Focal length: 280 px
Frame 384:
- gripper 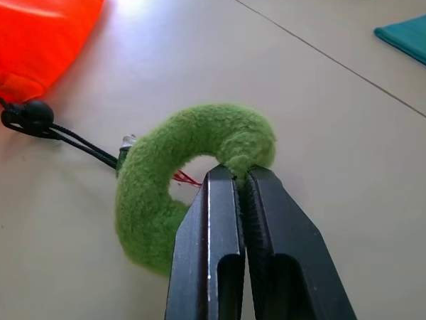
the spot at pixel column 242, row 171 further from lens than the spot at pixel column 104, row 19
No
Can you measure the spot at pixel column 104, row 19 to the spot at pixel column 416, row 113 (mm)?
275 mm
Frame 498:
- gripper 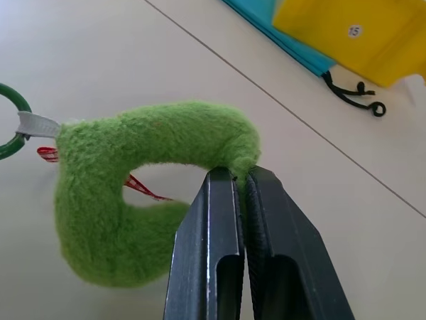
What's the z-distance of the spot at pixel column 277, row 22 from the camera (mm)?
276 mm
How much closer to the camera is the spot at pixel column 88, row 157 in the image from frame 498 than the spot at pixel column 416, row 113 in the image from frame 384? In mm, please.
139 mm
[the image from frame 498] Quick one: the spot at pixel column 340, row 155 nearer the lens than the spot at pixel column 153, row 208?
No
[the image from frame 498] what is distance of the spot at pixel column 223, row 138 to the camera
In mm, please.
97 mm
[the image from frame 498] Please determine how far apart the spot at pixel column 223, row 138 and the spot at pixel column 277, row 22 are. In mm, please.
228 mm
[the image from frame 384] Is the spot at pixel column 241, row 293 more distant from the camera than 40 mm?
Yes
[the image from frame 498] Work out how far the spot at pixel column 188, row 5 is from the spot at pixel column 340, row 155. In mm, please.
189 mm
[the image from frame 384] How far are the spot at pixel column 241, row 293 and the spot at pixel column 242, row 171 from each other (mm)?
39 mm
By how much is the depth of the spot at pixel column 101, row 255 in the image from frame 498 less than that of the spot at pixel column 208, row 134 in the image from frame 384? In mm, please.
21 mm
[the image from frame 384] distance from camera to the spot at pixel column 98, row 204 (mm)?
137 mm
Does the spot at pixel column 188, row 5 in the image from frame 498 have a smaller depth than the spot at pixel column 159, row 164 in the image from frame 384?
No
